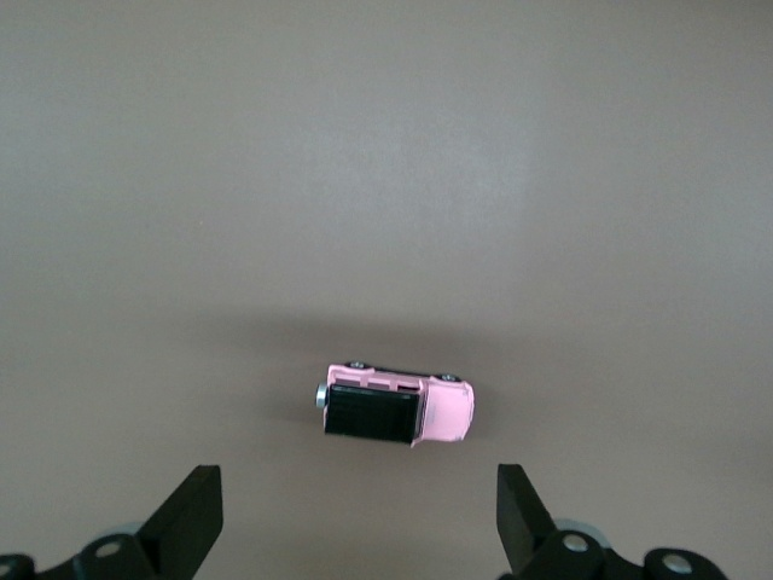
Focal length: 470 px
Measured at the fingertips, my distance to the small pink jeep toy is 8.0 in.
